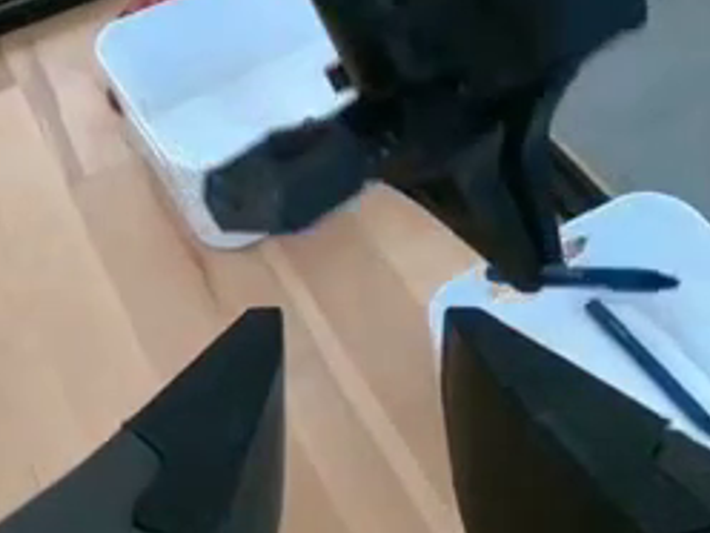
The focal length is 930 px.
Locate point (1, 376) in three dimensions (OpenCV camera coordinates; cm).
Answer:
(-19.0, 5.9, 49.0)

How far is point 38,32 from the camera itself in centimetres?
65.9

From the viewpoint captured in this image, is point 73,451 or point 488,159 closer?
point 488,159

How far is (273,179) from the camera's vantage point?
0.891 feet

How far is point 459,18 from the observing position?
0.29 m

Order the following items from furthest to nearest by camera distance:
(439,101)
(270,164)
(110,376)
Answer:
(110,376)
(439,101)
(270,164)

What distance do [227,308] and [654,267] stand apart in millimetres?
222

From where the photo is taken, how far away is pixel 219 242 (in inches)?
21.01

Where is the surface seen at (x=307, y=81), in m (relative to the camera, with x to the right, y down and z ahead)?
(-0.032, -0.123, 0.611)

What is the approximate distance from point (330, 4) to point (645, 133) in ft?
5.15

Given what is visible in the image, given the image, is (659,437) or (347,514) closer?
(659,437)

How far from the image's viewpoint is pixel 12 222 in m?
0.55

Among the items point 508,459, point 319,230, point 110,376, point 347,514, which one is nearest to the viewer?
point 508,459

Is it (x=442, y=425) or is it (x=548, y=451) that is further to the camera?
(x=442, y=425)

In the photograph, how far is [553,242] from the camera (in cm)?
35.4

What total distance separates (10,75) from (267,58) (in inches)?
7.31

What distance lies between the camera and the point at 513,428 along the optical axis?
8.6cm

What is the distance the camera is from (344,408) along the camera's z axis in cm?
47.6

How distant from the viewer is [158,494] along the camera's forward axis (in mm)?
65

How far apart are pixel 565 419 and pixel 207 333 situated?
434mm

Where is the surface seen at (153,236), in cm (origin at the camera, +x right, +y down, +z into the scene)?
(-12.0, -1.8, 54.4)

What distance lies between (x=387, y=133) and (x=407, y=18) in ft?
0.12

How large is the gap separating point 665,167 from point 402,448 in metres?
1.38
